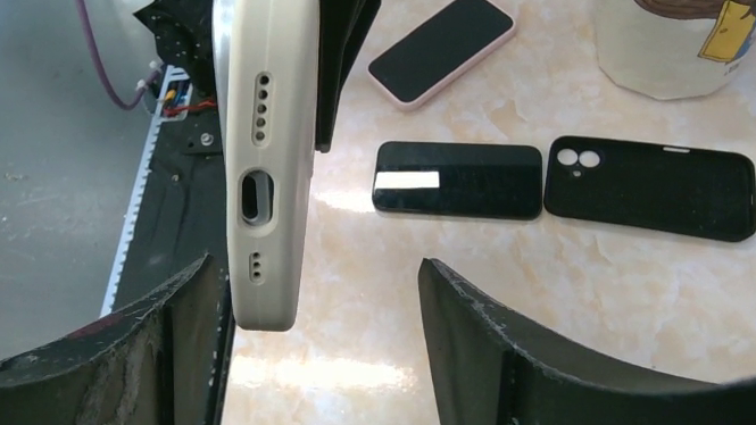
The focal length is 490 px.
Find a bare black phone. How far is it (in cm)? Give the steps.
Pixel: (460, 180)
Edge pixels: (375, 176), (542, 183)
Size in pixels = sqrt((542 - 375)^2 + (183 - 176)^2) = 167 px
True size: about 14.7 cm
Distance from the camera = focal length * true size / size in pixels = 490 * 14.7 / 167 = 43.1 cm
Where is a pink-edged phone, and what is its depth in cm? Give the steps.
Pixel: (457, 38)
Edge pixels: (385, 91), (497, 8)
Size in pixels = sqrt((497 - 385)^2 + (91 - 8)^2) = 139 px
True size: about 14.9 cm
Distance from the camera = focal length * true size / size in pixels = 490 * 14.9 / 139 = 52.5 cm
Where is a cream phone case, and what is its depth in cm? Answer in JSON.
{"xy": [259, 197], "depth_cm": 8.4}
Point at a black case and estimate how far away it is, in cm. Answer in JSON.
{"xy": [662, 188], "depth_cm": 40.2}
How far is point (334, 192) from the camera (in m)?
0.478
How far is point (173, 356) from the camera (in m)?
0.103
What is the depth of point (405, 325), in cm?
40.9
